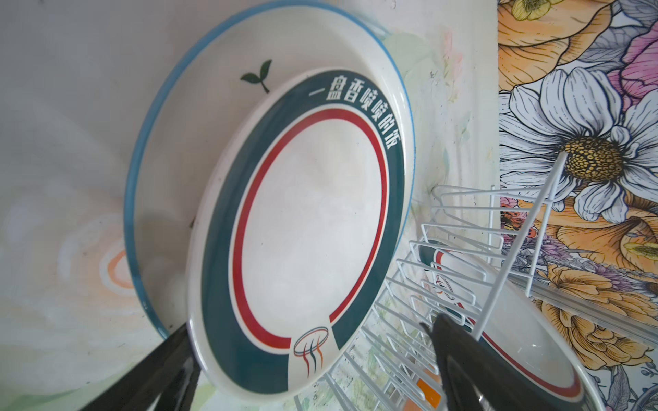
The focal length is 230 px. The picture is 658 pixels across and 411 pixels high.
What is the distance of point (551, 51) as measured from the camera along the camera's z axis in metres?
0.337

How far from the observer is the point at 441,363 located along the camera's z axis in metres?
0.091

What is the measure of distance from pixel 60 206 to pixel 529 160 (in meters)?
0.670

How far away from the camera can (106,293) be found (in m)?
0.112

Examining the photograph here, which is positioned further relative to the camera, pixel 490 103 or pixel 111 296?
pixel 490 103

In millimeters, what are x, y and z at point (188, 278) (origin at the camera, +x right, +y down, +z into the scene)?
(-45, 26, 79)

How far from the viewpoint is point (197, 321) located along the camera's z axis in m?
0.083

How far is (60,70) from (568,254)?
93.5 cm

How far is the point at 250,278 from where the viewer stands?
116mm

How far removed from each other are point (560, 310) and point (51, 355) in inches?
44.34

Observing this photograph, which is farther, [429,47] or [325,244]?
[429,47]

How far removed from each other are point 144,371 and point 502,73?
545 millimetres

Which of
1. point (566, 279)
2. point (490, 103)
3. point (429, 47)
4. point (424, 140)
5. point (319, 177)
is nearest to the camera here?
point (319, 177)

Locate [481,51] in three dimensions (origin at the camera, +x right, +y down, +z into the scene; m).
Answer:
(0.225, -0.191, 0.321)

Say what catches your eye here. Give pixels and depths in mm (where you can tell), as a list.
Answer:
- teal-and-red-rimmed plate [310, 231]: 151 mm
- blue-rimmed plate [167, 152]

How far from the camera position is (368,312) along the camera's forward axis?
0.642 ft

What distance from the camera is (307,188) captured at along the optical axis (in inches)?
5.57

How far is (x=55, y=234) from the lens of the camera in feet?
0.316
